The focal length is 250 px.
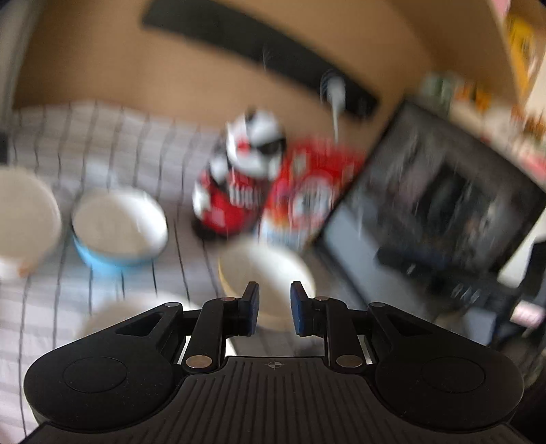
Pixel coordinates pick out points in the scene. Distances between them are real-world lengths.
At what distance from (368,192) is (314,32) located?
13.70 inches

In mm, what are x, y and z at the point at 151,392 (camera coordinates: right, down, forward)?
(-28, 38, 45)

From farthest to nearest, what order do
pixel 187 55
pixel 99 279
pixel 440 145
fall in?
pixel 440 145 > pixel 187 55 > pixel 99 279

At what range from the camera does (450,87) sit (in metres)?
0.42

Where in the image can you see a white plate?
(136, 307)

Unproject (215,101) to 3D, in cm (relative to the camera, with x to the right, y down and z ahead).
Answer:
(-10.3, -21.7, 40.7)

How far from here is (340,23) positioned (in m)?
0.37

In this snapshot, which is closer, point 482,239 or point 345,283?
point 482,239

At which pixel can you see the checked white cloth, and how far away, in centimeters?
(112, 143), 36.4 centimeters

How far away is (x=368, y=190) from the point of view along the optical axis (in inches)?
20.57

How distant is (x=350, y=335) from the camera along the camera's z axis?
0.240 ft

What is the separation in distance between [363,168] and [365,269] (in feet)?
0.72

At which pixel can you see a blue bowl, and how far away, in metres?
(117, 232), 0.340 metres

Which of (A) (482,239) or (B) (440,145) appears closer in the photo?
(A) (482,239)

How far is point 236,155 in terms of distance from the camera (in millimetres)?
372

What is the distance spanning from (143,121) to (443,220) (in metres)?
0.54

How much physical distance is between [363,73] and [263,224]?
39.0 centimetres

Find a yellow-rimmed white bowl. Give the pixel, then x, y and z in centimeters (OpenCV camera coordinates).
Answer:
(266, 269), at (-1.3, 7.4, 41.9)

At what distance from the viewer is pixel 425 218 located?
16.22 inches

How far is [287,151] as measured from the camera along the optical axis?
0.39m

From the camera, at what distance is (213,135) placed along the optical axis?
0.45m
